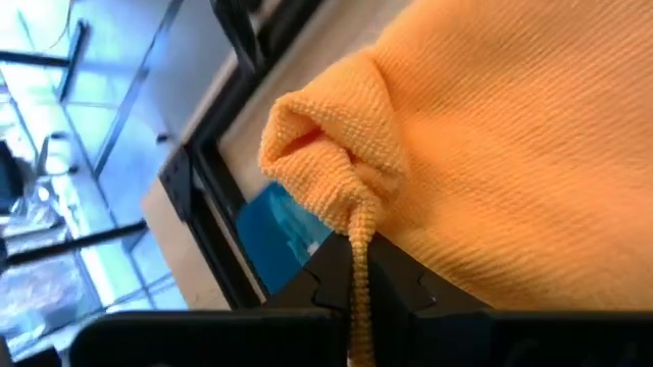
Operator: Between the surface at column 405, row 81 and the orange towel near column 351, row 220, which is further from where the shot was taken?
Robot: surface at column 405, row 81
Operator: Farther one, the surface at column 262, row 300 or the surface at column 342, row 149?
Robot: surface at column 262, row 300
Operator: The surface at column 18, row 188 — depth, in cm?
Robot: 231.3
